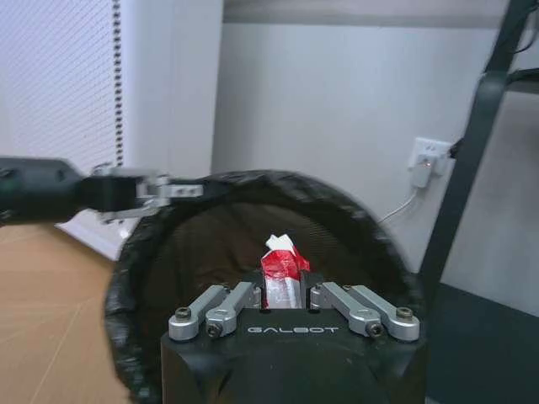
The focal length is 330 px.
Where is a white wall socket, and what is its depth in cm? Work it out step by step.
Location: (433, 147)
Edge pixels: (412, 152), (447, 159)
Size in the image = √((447 − 412)² + (159 − 152)²) = 36 px
True size ≈ 8.6 cm
Distance = focal length × true size / size in the image = 330 × 8.6 / 36 = 78.8 cm
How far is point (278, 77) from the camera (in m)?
1.036
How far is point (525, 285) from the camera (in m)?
0.790
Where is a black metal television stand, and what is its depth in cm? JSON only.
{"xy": [483, 347], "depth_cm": 64.3}
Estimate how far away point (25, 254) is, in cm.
89.2
